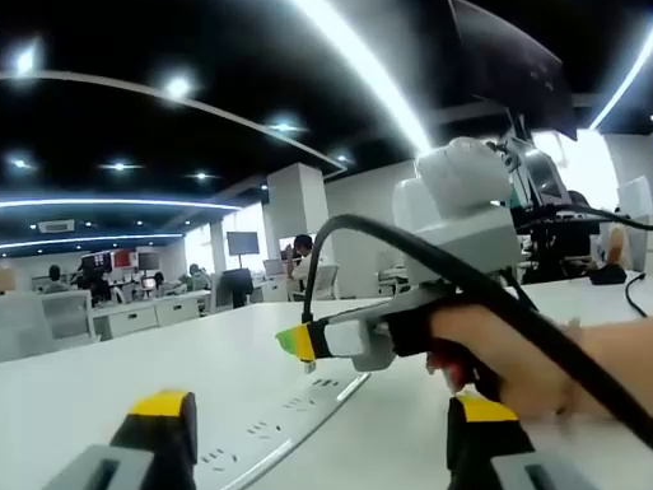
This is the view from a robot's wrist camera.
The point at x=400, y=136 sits 4.29 m from the camera.
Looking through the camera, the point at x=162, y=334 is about 0.53 m away.
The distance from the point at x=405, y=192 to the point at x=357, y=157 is 5.09 m.
